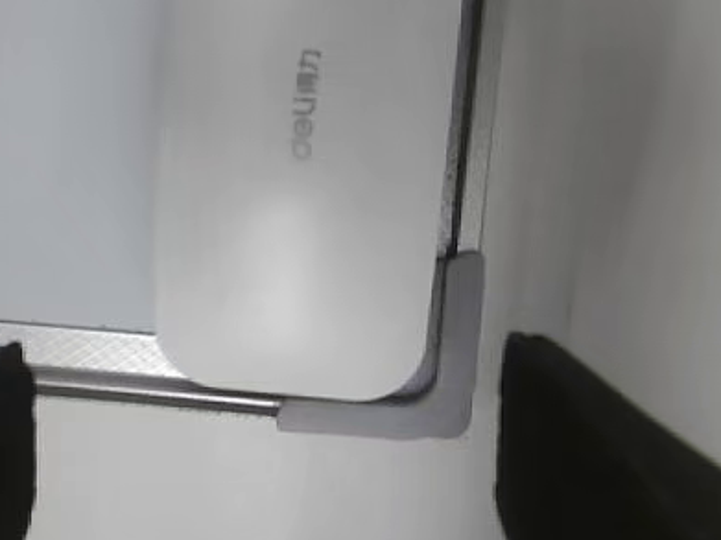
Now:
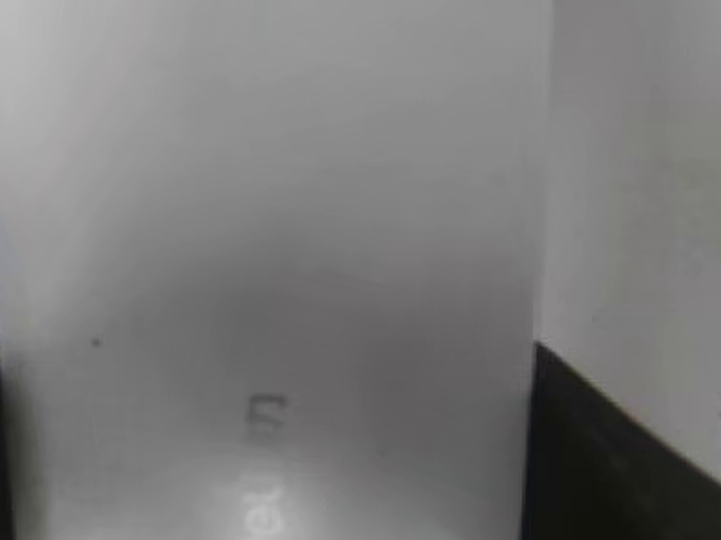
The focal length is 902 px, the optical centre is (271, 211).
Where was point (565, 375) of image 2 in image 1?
on the gripper
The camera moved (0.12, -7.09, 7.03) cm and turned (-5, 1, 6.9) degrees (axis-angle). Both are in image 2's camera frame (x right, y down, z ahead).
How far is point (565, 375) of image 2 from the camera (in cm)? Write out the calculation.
In image 1: it moves with the camera, so can't triangulate
Estimated depth ≈ 10.6 cm
